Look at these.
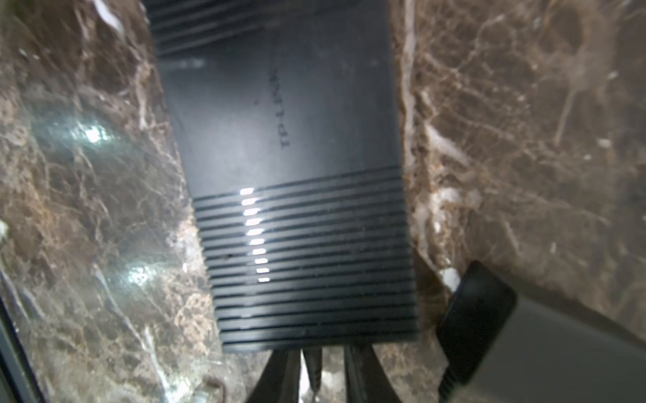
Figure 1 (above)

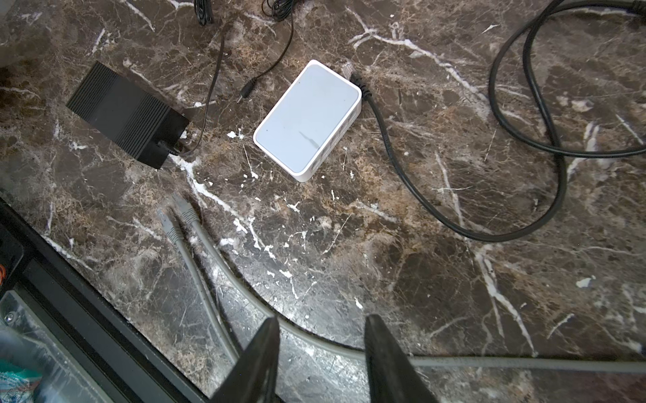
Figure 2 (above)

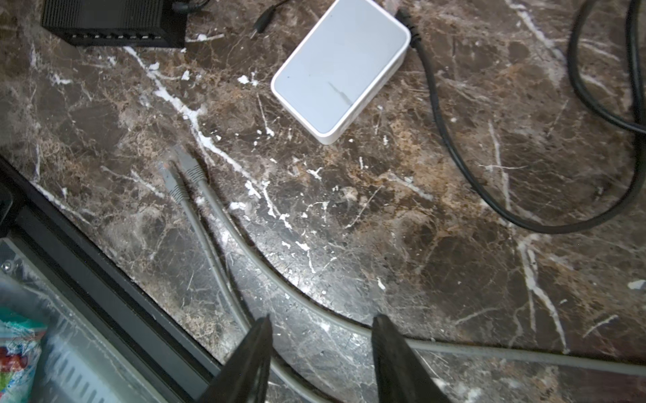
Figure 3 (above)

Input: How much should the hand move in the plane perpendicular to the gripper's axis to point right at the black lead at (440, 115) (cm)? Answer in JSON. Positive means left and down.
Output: {"left_cm": -9.1, "down_cm": -6.4}
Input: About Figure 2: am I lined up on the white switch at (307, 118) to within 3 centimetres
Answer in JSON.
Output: {"estimate": false}
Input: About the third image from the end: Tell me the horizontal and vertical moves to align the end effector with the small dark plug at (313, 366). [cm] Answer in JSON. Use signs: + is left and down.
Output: {"left_cm": 0.3, "down_cm": 0.2}
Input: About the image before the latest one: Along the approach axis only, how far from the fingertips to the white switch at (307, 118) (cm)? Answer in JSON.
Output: {"estimate_cm": 17.1}
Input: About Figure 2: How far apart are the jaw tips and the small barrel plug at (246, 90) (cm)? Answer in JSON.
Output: {"estimate_cm": 25.4}
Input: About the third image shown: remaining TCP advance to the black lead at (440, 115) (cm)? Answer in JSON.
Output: {"estimate_cm": 11.8}
